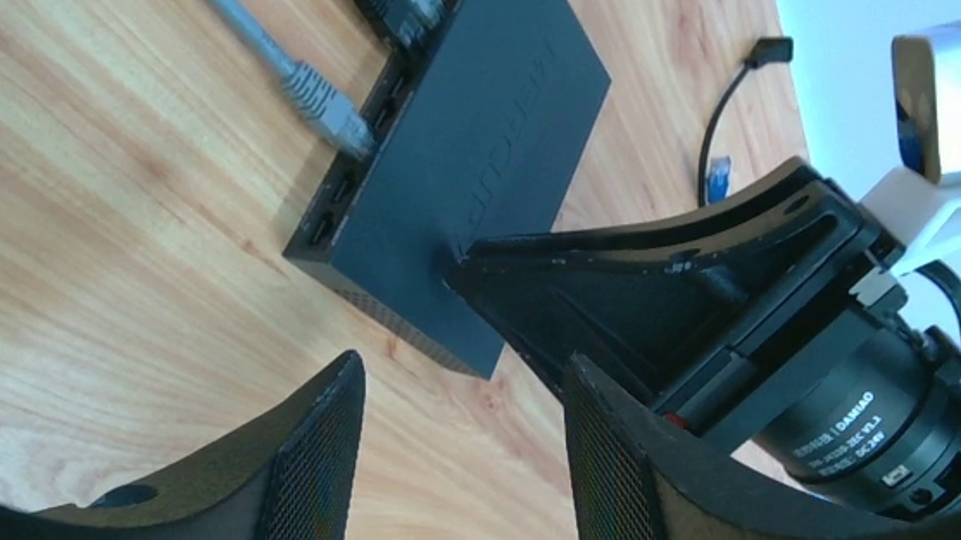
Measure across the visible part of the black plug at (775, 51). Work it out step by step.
Real size: about 3.5 cm
Opposite edges: (748, 54), (793, 50)
Apparent size = sqrt((793 - 748)^2 + (54 - 50)^2) = 45 px
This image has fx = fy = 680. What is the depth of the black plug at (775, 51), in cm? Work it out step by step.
Depth = focal length * real size / apparent size = 680 * 3.5 / 45 = 52.9 cm
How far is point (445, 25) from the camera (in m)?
0.24
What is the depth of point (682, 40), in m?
0.43
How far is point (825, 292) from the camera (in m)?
0.18
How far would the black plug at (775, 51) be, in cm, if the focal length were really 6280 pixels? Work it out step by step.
Depth = focal length * real size / apparent size = 6280 * 3.5 / 45 = 488.4 cm
